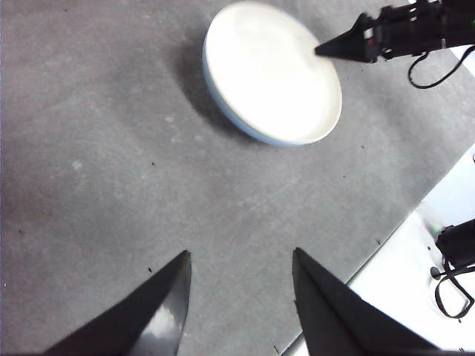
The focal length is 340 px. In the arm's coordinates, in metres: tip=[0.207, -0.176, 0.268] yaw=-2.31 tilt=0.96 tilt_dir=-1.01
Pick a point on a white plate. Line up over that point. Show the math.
White plate: at (272, 71)
Going straight down, the gripper lands at: (154, 339)
Gap right in the image ≈ 0.113 m
Gap up in the image ≈ 0.345 m
Image right, in the arm's axes = (cos(yaw), sin(yaw)) = (cos(-2.31), sin(-2.31)) = (-0.674, -0.739)
Image up, in the arm's axes = (-sin(yaw), cos(yaw)) = (0.739, -0.674)
Move = gap right · image right + gap up · image up = 0.113 · (-0.674, -0.739) + 0.345 · (0.739, -0.674) = (0.179, -0.316) m
Goal = tip + move = (0.207, -0.176) + (0.179, -0.316) = (0.386, -0.492) m
Distance to move = √(0.179² + (-0.316)²) = 0.363 m
Lined up already (within 0.02 m)? 0.363 ≥ 0.02, so no
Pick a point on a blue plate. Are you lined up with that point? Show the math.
Blue plate: at (246, 130)
Going straight down, the gripper lands at: (154, 339)
Gap right in the image ≈ 0.077 m
Gap up in the image ≈ 0.237 m
Image right, in the arm's axes = (cos(yaw), sin(yaw)) = (cos(-2.31), sin(-2.31)) = (-0.674, -0.739)
Image up, in the arm's axes = (-sin(yaw), cos(yaw)) = (0.739, -0.674)
Move = gap right · image right + gap up · image up = 0.077 · (-0.674, -0.739) + 0.237 · (0.739, -0.674) = (0.123, -0.217) m
Goal = tip + move = (0.207, -0.176) + (0.123, -0.217) = (0.330, -0.393) m
Distance to move = √(0.123² + (-0.217)²) = 0.249 m
Lined up (within 0.02 m)? 0.249 ≥ 0.02, so no
